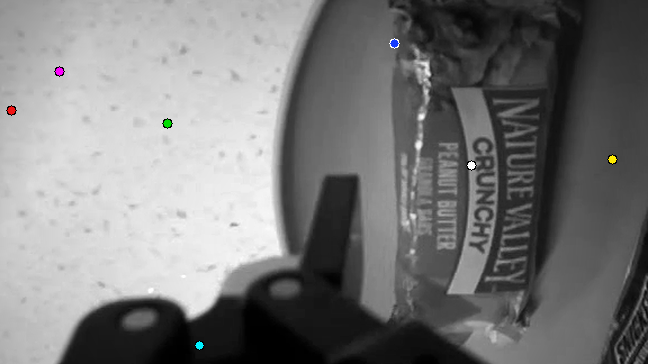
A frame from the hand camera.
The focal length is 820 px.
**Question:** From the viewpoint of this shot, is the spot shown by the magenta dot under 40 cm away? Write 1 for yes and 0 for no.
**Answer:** 1

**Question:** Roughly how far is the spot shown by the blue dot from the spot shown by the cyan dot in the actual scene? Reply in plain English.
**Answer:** About 13 cm apart.

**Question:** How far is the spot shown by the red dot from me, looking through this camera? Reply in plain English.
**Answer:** It's about 26 cm away.

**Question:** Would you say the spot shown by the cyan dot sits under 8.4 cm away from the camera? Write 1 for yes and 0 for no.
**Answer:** 0

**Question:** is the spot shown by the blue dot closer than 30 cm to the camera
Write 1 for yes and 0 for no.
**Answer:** 1

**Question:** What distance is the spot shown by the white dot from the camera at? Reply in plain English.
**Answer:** I'd say 22 cm.

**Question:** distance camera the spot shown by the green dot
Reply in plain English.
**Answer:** It's roughly 26 cm from the lens.

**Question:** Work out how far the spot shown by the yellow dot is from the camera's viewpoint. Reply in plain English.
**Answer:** Approximately 24 cm.

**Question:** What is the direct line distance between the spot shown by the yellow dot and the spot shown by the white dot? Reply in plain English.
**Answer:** roughly 5 cm

